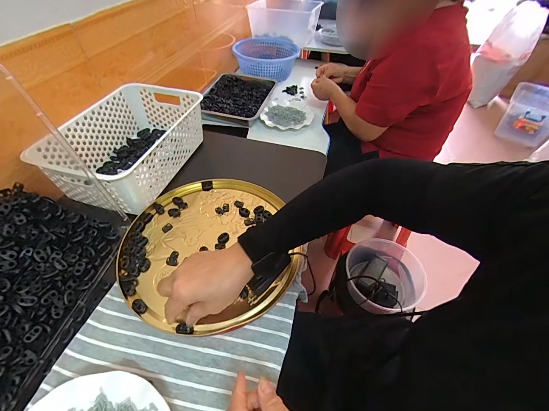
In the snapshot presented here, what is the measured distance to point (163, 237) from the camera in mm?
476

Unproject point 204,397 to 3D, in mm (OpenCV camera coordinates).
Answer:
(-84, 231, 325)

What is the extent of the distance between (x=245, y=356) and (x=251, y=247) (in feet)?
0.479

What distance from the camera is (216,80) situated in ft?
3.502

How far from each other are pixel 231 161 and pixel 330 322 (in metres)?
0.457

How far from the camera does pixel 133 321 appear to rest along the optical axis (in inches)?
15.12

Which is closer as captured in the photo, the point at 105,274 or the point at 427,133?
the point at 105,274

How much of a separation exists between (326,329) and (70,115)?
650mm

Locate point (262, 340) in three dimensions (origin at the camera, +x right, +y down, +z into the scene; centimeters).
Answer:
(-1.7, 18.4, 36.9)

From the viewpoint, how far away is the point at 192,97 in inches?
24.47

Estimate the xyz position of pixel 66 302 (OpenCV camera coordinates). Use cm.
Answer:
(-29.4, 13.7, 38.3)

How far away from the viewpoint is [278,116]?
0.936 meters

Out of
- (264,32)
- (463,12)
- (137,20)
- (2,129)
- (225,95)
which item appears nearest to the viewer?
(2,129)

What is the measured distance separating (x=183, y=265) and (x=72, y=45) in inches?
19.57

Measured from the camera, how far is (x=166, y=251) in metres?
0.455

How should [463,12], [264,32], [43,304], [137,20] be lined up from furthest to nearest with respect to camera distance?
[264,32]
[463,12]
[137,20]
[43,304]

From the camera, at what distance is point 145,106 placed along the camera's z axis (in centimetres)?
67.6

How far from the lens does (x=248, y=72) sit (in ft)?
3.837

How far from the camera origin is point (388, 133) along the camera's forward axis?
0.799 metres

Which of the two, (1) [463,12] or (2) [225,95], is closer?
(1) [463,12]

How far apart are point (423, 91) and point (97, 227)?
0.783 m

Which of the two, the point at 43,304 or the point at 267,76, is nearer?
the point at 43,304

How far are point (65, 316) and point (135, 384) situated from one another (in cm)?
15.7
